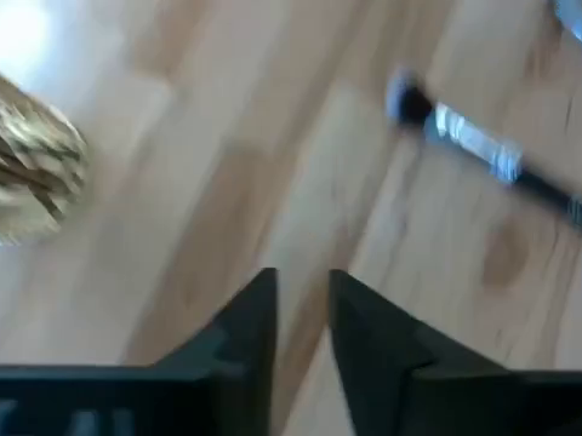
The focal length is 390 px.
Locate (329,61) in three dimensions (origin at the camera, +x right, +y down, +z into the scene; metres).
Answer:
(0.020, -0.083, 0.209)

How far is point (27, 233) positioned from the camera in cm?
20.0

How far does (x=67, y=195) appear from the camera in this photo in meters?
0.198

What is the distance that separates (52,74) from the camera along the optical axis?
8.67 inches

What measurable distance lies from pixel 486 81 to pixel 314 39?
0.296ft

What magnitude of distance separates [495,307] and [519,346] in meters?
0.019

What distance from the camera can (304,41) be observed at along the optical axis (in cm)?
21.2

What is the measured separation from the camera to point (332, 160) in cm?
19.7

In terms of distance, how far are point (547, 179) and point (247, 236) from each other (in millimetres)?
143

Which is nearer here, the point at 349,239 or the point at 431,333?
the point at 431,333

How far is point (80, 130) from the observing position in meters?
0.211

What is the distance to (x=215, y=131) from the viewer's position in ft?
0.674

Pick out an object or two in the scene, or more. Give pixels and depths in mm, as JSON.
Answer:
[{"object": "single brush", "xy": [513, 170], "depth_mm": 187}]

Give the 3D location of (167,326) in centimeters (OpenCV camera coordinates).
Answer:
(-5.9, 5.2, 18.6)

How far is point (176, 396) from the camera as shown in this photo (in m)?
0.034

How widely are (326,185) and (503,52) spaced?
0.113 metres

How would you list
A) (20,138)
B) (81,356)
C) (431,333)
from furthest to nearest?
(81,356) → (20,138) → (431,333)

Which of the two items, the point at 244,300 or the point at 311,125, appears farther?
the point at 311,125
